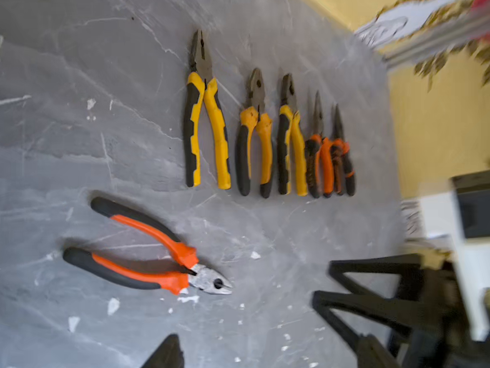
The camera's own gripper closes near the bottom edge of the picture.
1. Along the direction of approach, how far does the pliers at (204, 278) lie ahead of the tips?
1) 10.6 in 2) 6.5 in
2
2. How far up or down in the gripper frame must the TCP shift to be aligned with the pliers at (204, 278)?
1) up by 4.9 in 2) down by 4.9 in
2
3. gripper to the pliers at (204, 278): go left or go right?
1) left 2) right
1
